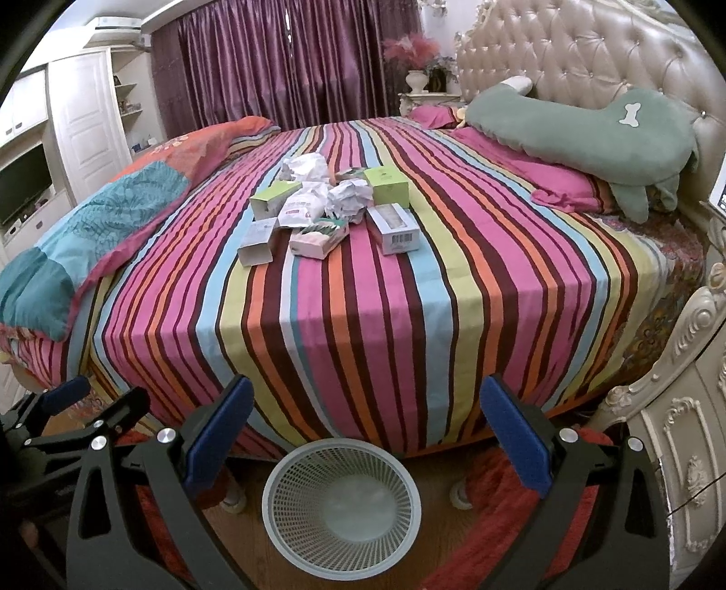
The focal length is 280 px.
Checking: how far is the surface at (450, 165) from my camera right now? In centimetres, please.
It's about 60.8 cm away.
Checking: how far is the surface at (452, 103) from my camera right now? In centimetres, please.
It's about 134.3 cm away.
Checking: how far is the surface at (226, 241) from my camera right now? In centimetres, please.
It's about 42.0 cm away.
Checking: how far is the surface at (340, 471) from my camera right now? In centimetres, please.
It's about 51.6 cm away.
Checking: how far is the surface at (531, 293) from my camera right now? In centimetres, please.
It's about 28.6 cm away.
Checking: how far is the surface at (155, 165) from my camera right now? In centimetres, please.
It's about 60.6 cm away.
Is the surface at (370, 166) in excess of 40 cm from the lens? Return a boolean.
true
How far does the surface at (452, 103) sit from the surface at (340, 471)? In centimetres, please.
approx 187.2 cm
